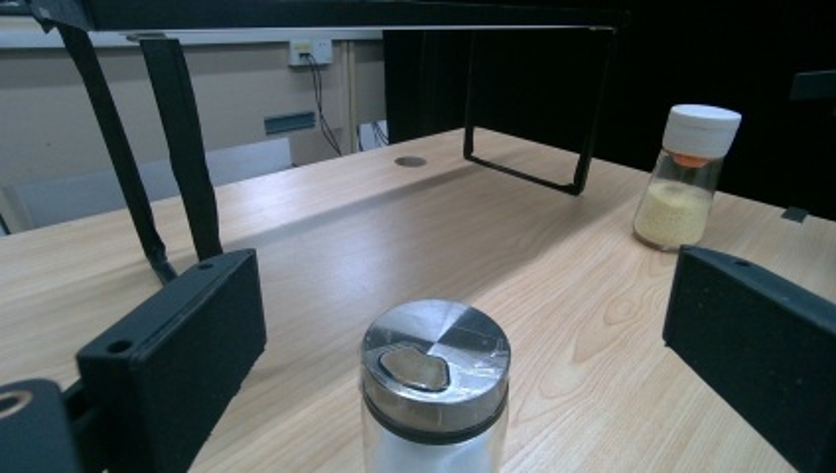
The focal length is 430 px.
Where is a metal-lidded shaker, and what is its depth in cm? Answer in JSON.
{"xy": [434, 385], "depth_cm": 15.2}
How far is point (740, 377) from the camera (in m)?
0.08
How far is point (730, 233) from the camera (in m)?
0.52
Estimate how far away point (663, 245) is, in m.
0.46
